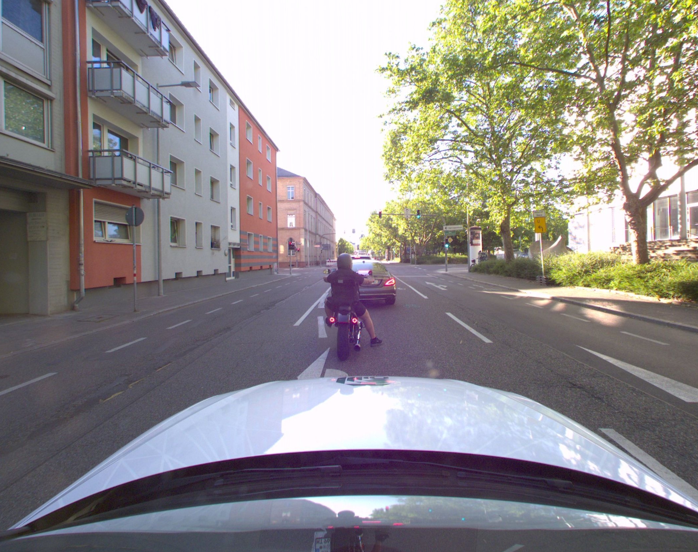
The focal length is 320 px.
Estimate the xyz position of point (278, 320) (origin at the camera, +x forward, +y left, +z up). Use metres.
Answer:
(8.11, 1.75, -1.07)

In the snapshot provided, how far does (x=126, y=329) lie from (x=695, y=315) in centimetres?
1335

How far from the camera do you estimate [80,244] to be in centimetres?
973

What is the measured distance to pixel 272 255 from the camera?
30203 mm

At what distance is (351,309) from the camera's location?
16.6 ft

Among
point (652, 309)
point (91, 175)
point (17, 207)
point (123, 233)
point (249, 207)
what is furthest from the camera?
point (249, 207)

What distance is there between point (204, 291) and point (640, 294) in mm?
17115

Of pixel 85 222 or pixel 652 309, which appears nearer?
pixel 652 309

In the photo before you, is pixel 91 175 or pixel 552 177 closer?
pixel 91 175

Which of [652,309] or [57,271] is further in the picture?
[57,271]

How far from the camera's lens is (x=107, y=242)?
429 inches

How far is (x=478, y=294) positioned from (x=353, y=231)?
132 feet

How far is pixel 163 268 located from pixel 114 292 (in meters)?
2.56

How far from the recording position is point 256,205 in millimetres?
25694

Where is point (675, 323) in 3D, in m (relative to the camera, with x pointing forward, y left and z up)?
(6.83, -7.11, -1.01)

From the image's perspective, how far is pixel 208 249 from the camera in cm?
1790

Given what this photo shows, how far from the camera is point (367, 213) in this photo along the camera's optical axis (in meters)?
74.6

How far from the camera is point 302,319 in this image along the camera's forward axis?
810 cm

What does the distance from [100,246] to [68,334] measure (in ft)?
13.9

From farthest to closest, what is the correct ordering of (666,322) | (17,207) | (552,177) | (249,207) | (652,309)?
(249,207)
(552,177)
(17,207)
(652,309)
(666,322)

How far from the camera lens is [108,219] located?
37.1 feet

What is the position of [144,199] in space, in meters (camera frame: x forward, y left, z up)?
(12.66, 8.00, 2.98)

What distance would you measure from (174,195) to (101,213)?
13.0 ft
